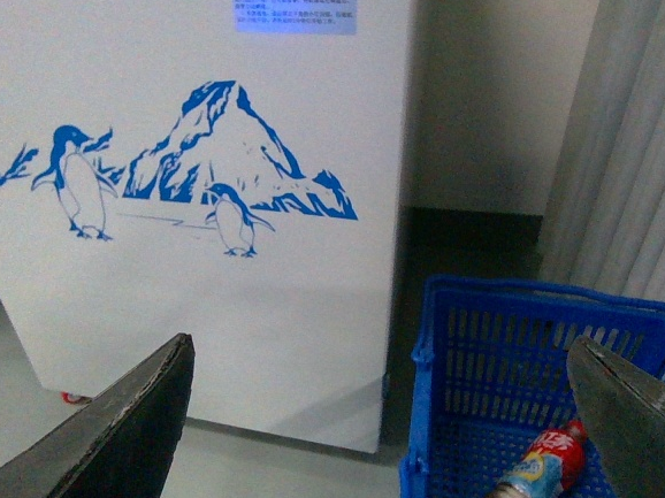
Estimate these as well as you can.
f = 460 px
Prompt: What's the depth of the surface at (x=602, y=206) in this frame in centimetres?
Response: 81

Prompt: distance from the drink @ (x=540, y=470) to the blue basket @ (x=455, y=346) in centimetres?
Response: 19

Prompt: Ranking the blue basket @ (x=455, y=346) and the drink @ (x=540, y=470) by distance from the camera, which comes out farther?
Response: blue basket

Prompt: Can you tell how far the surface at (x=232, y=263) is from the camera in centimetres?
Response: 50

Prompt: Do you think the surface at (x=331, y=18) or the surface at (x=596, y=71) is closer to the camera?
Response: surface at (x=331, y=18)

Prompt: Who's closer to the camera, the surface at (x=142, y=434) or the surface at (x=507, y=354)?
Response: surface at (x=142, y=434)

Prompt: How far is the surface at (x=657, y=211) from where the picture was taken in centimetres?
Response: 59

